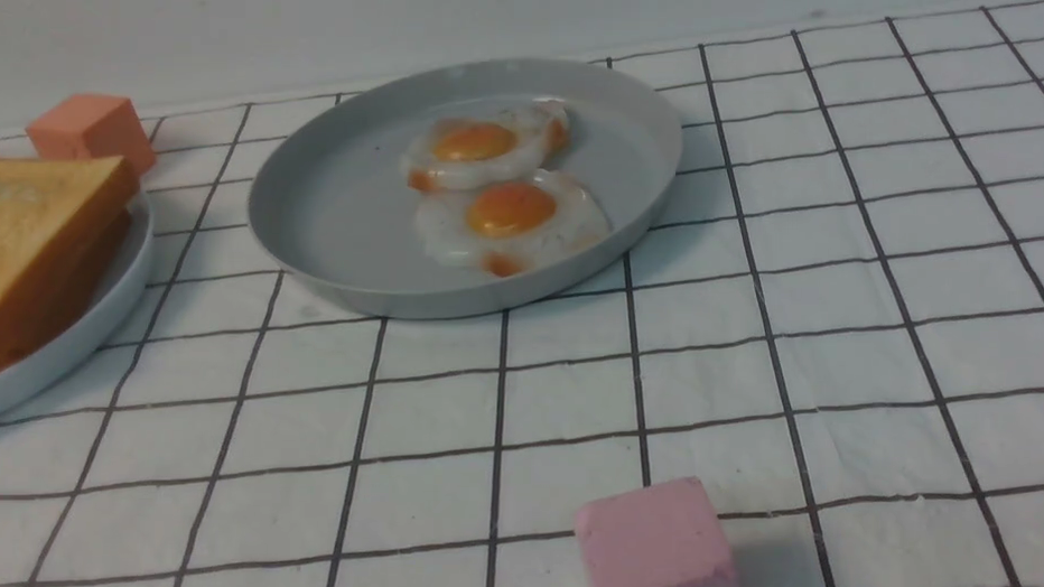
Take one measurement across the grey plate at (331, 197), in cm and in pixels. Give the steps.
Physical size ≈ 18.6 cm
Opposite edges: (253, 233), (682, 147)
Size in pixels = √((682 − 253)² + (233 − 147)²) = 438 px
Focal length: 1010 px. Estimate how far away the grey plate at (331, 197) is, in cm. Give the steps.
Depth = focal length × physical size ÷ size in pixels = 1010 × 18.6 ÷ 438 = 42.9 cm
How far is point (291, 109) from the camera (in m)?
0.545
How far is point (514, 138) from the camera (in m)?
0.468
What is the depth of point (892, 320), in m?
0.360
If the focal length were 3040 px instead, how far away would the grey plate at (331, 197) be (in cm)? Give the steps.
Depth = focal length × physical size ÷ size in pixels = 3040 × 18.6 ÷ 438 = 129.1 cm
